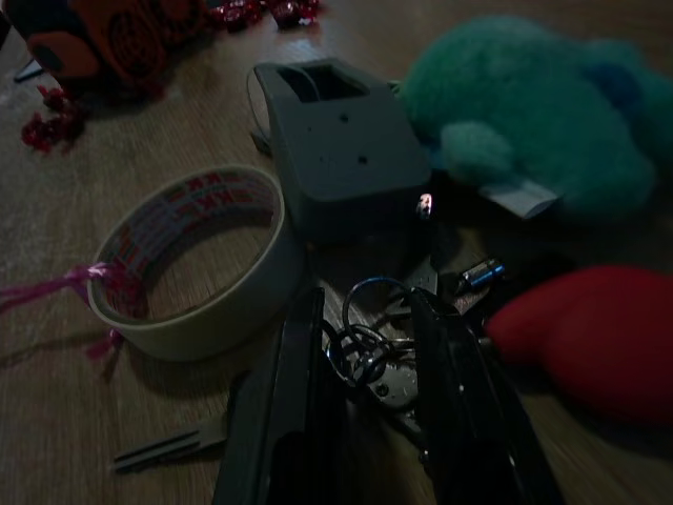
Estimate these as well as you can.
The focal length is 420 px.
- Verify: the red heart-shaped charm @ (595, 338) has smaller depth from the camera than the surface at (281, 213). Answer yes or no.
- Yes.
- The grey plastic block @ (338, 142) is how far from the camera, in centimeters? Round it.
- 15 centimeters.
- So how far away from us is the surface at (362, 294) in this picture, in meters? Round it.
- 0.15 meters.
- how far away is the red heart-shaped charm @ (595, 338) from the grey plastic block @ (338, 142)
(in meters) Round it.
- 0.10 meters.
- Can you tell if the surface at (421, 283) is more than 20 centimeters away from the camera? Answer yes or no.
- No.
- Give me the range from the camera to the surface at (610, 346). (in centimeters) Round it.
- 10 centimeters.
